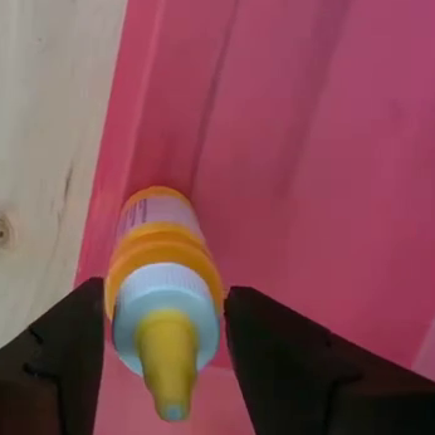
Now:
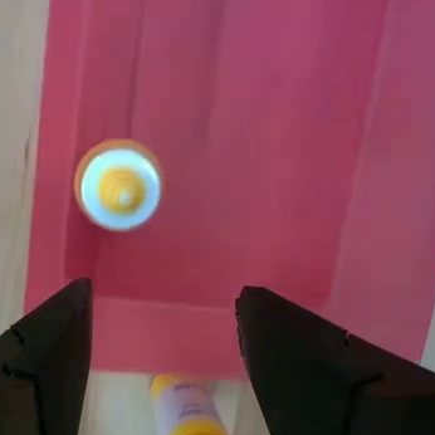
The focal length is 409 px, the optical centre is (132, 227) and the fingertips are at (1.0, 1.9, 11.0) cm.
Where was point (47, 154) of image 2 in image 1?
[101, 183]
